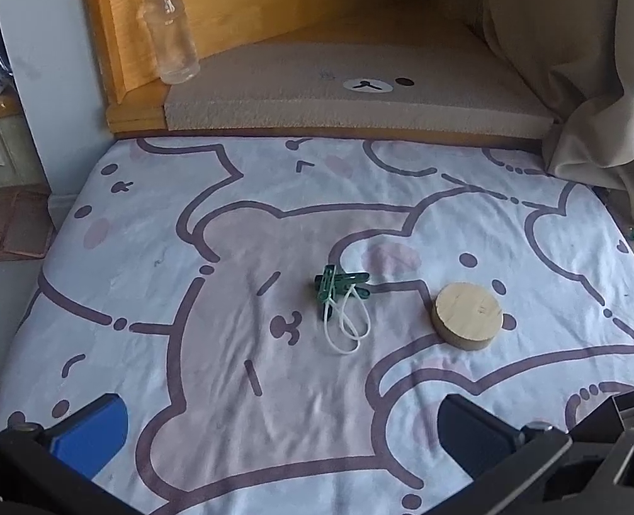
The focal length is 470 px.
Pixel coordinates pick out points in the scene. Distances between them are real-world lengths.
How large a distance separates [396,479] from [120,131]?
0.543 m

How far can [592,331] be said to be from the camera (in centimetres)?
42.2

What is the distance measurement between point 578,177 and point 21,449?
2.330 ft

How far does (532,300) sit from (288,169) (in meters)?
0.318

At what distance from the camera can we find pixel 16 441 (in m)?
0.077

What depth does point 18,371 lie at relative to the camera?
35.0cm

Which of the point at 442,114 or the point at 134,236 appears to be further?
the point at 442,114

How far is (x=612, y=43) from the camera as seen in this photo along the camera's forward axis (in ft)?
1.696

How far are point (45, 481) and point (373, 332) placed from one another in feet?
1.147

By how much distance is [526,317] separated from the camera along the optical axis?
426mm

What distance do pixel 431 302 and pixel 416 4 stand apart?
31.64 inches

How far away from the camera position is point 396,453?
0.327m

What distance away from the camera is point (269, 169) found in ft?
1.841

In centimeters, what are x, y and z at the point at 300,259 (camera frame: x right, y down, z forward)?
(-1.6, 0.2, 45.7)

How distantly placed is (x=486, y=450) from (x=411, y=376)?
0.898 feet

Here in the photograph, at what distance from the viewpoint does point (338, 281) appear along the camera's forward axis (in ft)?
1.379

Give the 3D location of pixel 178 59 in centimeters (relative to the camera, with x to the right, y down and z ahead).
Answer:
(-18.3, -27.2, 57.9)

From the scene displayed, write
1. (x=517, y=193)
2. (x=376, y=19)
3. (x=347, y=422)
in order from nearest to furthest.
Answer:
(x=347, y=422) → (x=517, y=193) → (x=376, y=19)

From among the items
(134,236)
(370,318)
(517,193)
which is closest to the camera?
(370,318)

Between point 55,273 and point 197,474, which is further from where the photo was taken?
point 55,273

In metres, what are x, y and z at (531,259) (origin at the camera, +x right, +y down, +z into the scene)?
(0.237, -0.001, 0.483)

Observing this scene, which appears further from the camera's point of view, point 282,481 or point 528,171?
point 528,171

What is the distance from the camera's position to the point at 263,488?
0.303 m
